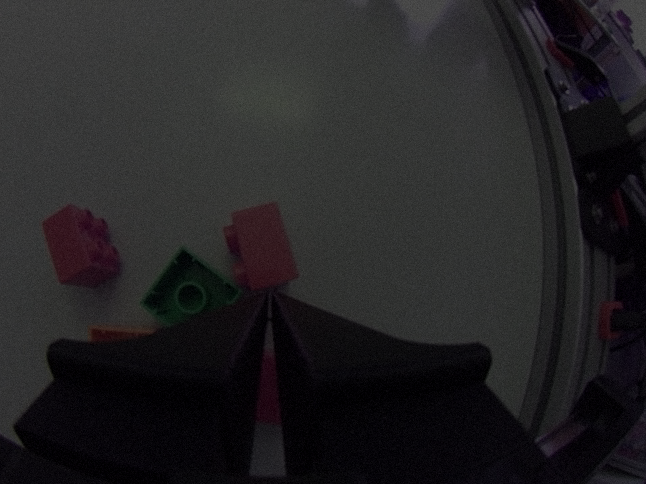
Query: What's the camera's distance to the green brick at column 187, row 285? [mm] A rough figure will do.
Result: 114 millimeters
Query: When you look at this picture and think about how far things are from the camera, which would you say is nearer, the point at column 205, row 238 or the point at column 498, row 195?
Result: The point at column 205, row 238
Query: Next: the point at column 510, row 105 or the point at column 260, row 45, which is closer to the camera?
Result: The point at column 260, row 45
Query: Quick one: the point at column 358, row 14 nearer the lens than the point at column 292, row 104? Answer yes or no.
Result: No
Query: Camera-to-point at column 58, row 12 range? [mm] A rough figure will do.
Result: 138 millimeters
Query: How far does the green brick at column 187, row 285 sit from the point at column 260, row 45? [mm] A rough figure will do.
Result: 159 millimeters
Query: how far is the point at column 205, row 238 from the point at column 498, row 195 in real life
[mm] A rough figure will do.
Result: 190 millimeters
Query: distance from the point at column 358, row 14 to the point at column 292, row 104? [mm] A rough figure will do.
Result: 120 millimeters
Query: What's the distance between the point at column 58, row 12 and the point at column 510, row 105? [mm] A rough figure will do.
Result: 427 millimeters
